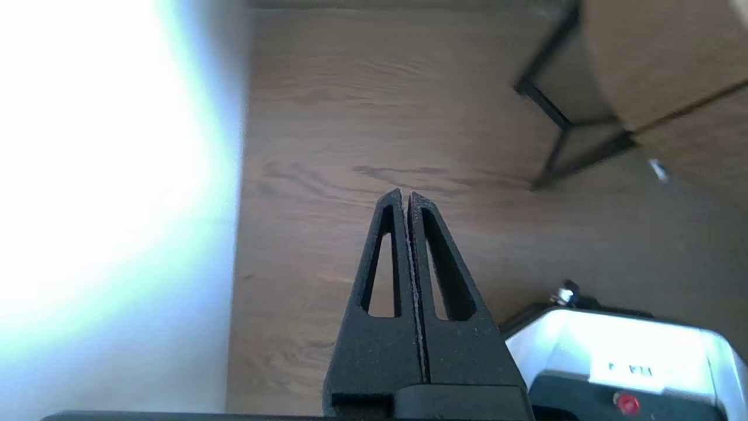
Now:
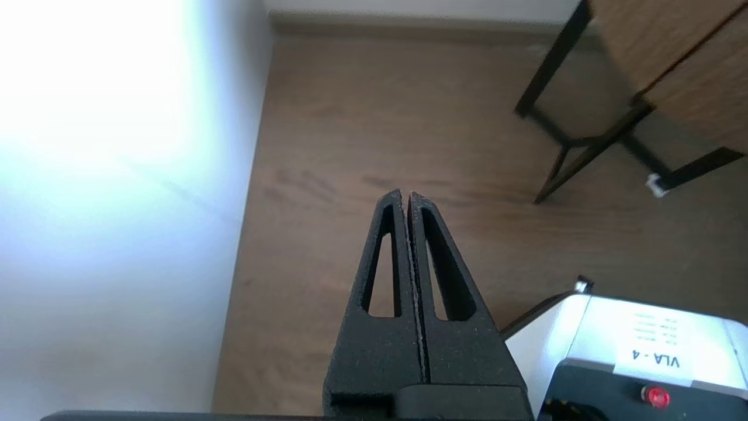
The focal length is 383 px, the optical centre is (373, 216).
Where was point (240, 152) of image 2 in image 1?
[227, 151]
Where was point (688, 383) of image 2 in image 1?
[660, 391]
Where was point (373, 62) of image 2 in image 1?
[360, 36]
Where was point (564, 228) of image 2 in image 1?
[559, 215]
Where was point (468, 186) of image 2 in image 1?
[463, 173]
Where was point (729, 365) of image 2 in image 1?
[701, 375]
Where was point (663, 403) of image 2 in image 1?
[633, 408]
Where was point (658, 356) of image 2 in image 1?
[632, 367]
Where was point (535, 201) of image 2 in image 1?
[531, 187]
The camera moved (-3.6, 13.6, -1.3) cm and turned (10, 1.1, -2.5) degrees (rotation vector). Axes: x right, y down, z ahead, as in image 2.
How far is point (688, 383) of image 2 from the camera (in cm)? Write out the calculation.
In image 1: (660, 391)
Lens distortion: small
Corrected for the turn = (660, 391) rotated by (-10, -1.1, 2.5) degrees = (668, 490)
Shift in y = 490 − 383 = 107 px
Pixels from centre = 490 − 216 = 274 px
Depth = (focal length × move down − pixels from centre × move ahead) ÷ shift = (383 × 13.6 − 274 × (-1.3)) ÷ 107 = (5208.8 − (-356.2)) ÷ 107 = 5565 ÷ 107 = 52.0 cm
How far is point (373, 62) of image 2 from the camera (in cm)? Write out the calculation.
In image 1: (360, 36)
Lens distortion: small
Corrected for the turn = (360, 36) rotated by (-10, -1.1, 2.5) degrees = (360, 112)
Shift in y = 112 − 62 = 50 px
Pixels from centre = 112 − 216 = -104 px
Depth = (focal length × move down − pixels from centre × move ahead) ÷ shift = (383 × 13.6 − (-104) × (-1.3)) ÷ 50 = (5208.8 − 135.2) ÷ 50 = 5073.6 ÷ 50 = 101.5 cm
